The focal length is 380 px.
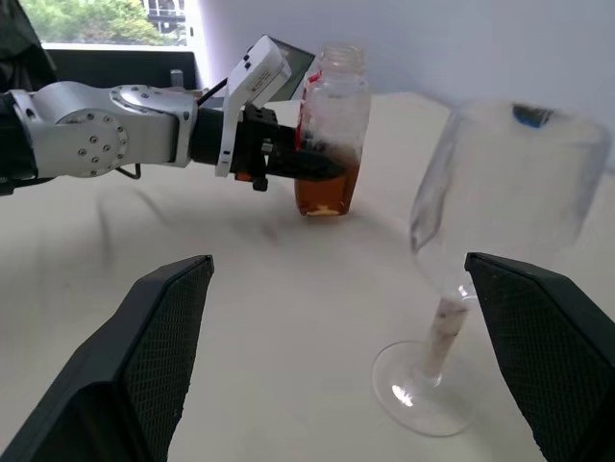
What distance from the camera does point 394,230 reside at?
0.411 meters

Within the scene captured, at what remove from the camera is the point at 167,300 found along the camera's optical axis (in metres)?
0.072

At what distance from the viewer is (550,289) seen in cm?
7.4

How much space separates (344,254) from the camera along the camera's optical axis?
368 mm

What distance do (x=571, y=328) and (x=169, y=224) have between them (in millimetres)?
374

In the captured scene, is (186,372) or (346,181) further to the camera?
(346,181)

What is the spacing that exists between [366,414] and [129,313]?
0.673 feet

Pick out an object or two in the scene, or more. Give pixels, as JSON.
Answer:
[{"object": "wine glass", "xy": [500, 193]}]

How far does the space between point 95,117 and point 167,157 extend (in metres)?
0.068

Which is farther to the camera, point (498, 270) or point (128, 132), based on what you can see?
point (128, 132)

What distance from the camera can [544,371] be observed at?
0.235 feet

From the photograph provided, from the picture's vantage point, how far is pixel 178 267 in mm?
89

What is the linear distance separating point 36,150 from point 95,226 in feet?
0.389

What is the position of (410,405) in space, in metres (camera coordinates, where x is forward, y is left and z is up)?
(0.241, -0.070, -0.111)

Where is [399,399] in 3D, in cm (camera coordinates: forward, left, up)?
(24.3, -6.3, -10.8)

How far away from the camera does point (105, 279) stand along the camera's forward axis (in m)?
0.319

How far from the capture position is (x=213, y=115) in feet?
1.107

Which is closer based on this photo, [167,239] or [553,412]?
[553,412]
